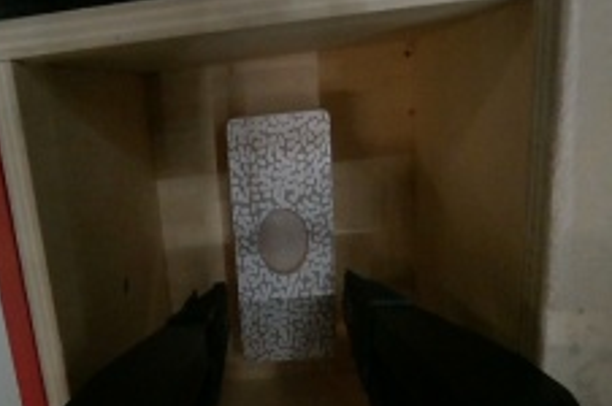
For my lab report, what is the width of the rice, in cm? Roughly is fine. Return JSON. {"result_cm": 3}
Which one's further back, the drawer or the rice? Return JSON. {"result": "rice"}
